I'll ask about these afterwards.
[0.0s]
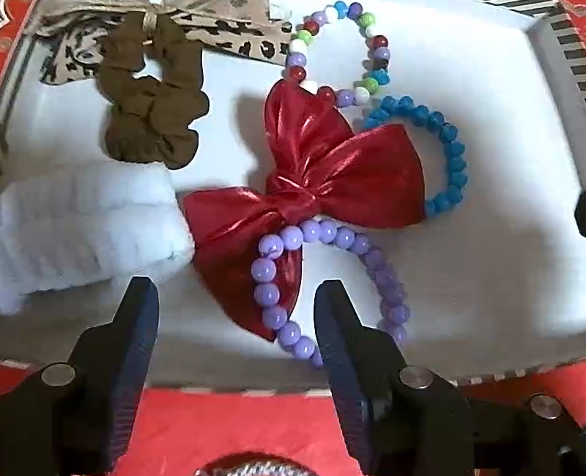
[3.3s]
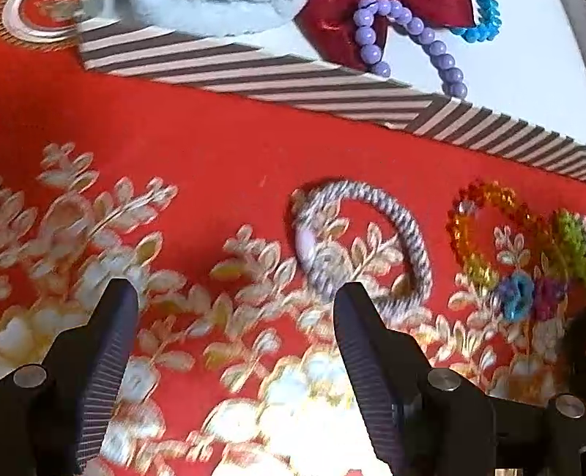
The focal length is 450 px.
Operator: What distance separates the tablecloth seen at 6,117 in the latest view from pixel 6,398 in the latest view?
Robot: 14 cm
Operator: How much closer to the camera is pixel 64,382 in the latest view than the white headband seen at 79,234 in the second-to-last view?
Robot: 7 cm
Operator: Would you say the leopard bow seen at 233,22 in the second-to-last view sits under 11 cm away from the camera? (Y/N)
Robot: N
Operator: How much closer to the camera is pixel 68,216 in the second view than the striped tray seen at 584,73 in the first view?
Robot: 8 cm
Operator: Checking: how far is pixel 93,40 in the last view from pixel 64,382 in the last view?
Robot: 13 cm
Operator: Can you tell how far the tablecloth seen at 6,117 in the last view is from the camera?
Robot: 16 cm
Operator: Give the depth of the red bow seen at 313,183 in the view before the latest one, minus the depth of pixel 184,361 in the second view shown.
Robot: 3 cm
